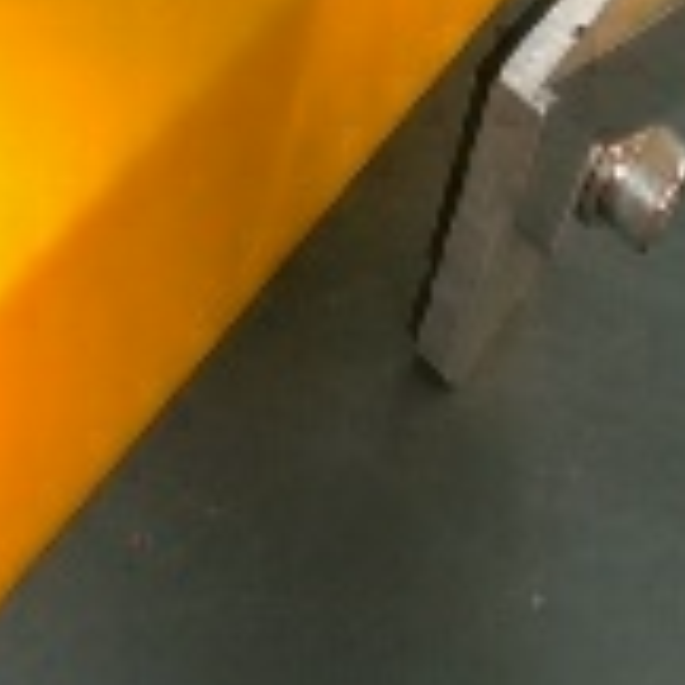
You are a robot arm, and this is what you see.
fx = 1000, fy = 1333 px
(1) How much distance separates the camera from the point at [301, 174]?
A) 6.1 cm
B) 13.3 cm
C) 19.8 cm
D) 9.0 cm
Solution: B
(2) How much distance separates the camera from the point at [98, 142]?
A) 6.0 cm
B) 9.9 cm
Solution: B
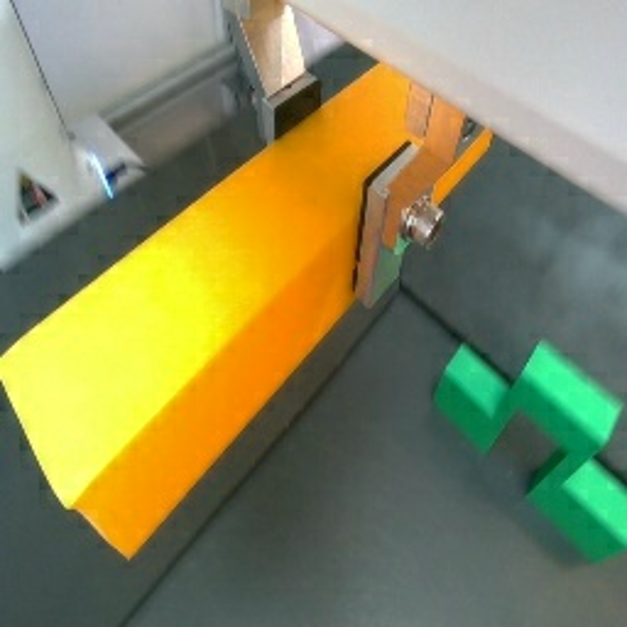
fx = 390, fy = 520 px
(3) How much distance separates the camera from the point at [111, 456]?
A) 14.8 cm
B) 8.6 cm
Solution: B
(4) How much distance separates the camera from the point at [226, 473]?
A) 13.2 cm
B) 20.9 cm
C) 33.1 cm
Solution: C
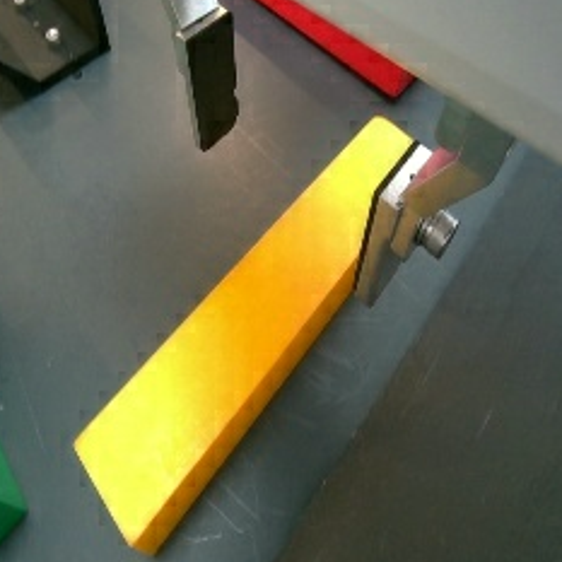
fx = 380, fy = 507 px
(5) How much distance separates the camera from the point at [174, 281]?
A) 11.1 cm
B) 5.9 cm
C) 20.8 cm
D) 3.1 cm
Solution: C
(6) How much distance separates the camera from the point at [225, 95]?
A) 9.0 cm
B) 15.7 cm
Solution: B
